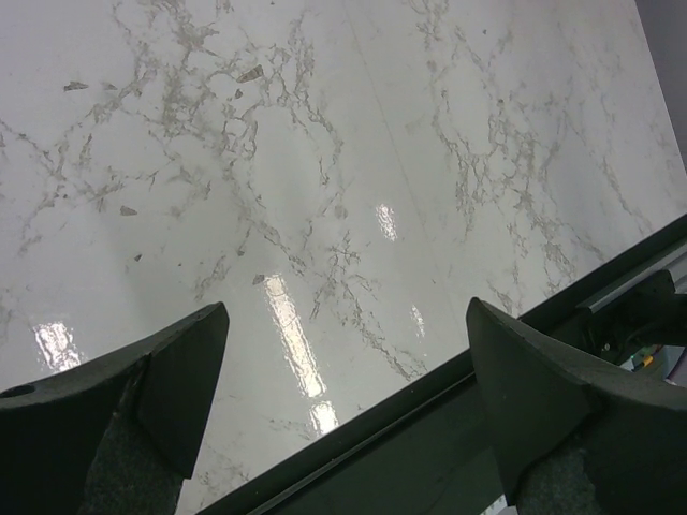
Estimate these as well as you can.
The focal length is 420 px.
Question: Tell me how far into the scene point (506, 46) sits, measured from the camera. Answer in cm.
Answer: 48.6

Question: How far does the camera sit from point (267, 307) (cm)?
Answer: 33.2

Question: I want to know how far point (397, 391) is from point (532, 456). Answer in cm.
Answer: 29.1

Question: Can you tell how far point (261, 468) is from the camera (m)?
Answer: 0.318

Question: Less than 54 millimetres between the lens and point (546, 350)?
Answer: No

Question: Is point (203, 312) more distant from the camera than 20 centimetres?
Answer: No

